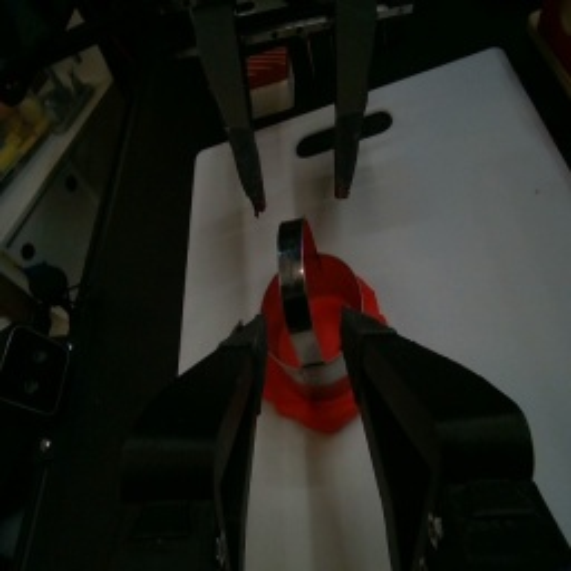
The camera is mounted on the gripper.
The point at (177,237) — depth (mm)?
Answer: Roughly 300 millimetres from the viewpoint.
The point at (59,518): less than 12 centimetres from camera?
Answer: No
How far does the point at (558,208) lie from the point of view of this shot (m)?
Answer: It's 0.214 metres away.
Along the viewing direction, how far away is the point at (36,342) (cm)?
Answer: It's 26.1 centimetres away.
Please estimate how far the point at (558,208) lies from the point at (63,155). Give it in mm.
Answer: Roughly 1153 millimetres.
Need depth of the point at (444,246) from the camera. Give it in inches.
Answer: Its depth is about 8.8 inches.
